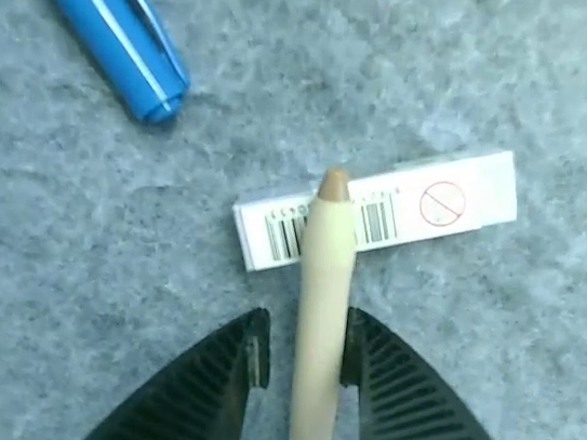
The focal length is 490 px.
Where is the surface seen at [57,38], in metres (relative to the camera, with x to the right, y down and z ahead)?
(-0.052, -0.040, 0.110)

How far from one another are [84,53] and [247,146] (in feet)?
0.133

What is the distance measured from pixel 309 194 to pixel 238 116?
0.084ft

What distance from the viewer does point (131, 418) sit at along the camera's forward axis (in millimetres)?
87

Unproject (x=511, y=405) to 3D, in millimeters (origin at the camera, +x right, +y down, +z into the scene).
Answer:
(60, 51, 131)

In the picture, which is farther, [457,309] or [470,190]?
[457,309]

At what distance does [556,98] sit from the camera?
113mm

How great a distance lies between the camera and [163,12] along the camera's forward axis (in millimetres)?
108

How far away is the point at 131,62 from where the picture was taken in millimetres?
100

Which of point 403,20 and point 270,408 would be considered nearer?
point 403,20

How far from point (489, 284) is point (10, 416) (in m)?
0.130

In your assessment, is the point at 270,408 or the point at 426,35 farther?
the point at 270,408

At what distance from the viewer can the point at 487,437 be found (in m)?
0.083

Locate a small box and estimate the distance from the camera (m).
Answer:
(431, 201), 0.102 m

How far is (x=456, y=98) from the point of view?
0.113m

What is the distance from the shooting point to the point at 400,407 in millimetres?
91

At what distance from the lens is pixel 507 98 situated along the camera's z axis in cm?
11.3

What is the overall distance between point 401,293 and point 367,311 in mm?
10
